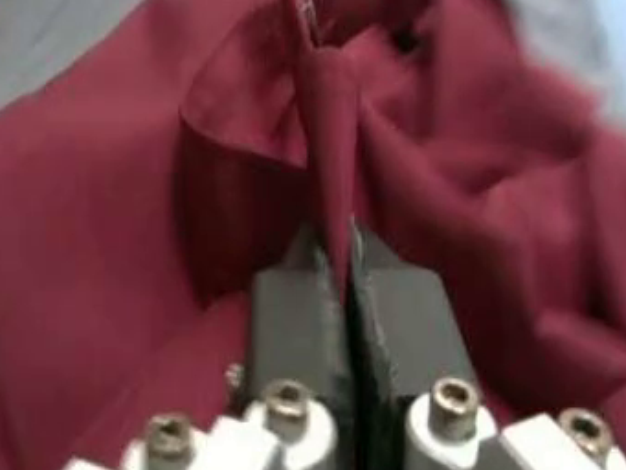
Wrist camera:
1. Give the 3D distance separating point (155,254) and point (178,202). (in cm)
I'd say 1.5 centimetres.
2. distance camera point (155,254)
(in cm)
About 19.0 centimetres.
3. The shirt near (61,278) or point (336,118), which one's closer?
That's point (336,118).
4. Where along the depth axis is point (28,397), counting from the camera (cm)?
Roughly 17.0 centimetres from the viewpoint.
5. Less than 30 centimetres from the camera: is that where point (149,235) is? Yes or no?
Yes.
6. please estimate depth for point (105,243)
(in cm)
I'd estimate 18.5 centimetres.
